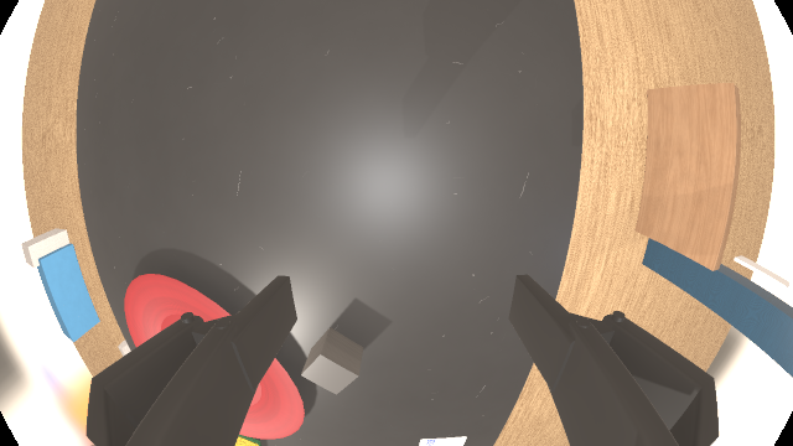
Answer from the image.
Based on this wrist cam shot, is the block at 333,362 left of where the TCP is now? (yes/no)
Yes.

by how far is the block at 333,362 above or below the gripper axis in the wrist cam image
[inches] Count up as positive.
-2.9

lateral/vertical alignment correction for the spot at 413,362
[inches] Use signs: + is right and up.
(0.4, -4.0)

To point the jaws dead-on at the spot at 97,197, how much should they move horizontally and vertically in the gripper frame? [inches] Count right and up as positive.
(-12.8, 1.7)

